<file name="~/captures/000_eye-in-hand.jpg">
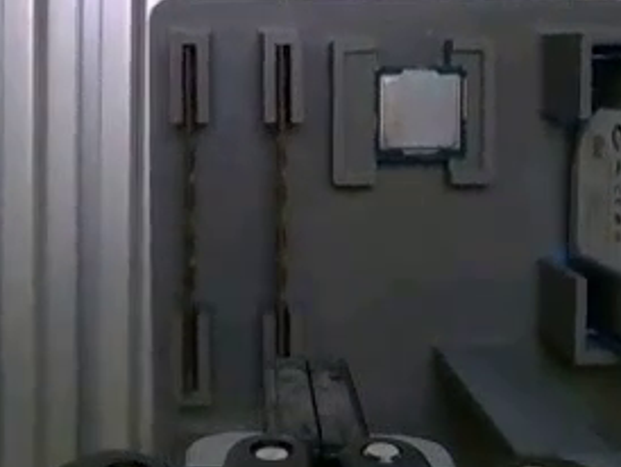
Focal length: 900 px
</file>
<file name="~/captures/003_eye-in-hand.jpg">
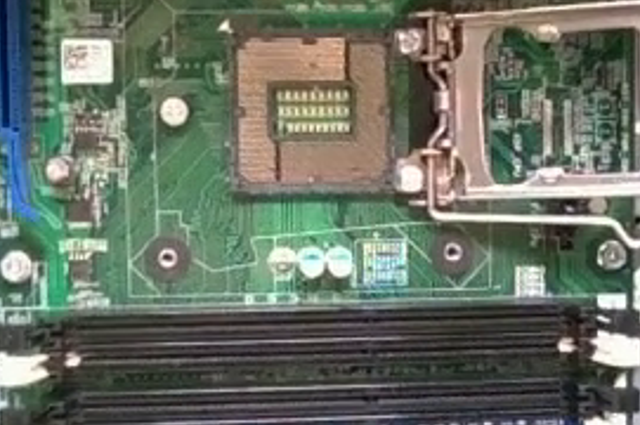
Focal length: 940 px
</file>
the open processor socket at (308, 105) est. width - 0.04 meters
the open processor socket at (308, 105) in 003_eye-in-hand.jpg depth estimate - 0.24 meters
